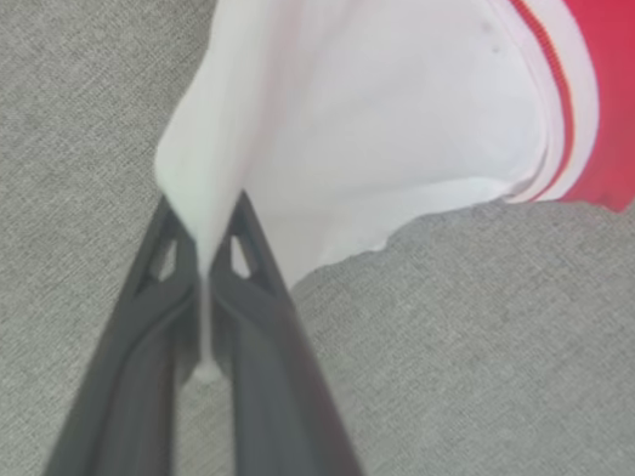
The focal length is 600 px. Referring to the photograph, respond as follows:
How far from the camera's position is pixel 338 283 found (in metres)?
0.22

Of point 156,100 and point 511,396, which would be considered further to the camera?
point 511,396

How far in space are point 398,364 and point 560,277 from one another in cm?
6.5

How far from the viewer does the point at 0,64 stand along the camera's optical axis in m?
0.20

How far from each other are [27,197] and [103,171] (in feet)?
0.10

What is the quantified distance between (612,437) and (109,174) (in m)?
0.21

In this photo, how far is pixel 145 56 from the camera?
199 millimetres

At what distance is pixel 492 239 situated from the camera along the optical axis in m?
0.22

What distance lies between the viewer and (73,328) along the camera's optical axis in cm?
21.7

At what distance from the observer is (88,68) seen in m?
0.20

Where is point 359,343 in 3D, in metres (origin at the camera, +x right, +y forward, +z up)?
(0.015, 0.225, -0.037)

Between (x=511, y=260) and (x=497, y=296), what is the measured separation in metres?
0.01

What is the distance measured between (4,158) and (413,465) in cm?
19.1

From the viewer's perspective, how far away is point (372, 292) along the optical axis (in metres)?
0.22

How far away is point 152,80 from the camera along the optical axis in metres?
0.20

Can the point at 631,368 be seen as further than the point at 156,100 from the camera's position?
Yes

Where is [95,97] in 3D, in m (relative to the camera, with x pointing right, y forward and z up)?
(-0.080, 0.201, 0.050)

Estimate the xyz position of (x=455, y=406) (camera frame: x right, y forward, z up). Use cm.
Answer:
(5.0, 23.5, -6.0)

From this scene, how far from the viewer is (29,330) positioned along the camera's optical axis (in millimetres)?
216

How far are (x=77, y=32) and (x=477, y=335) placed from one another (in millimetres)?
182
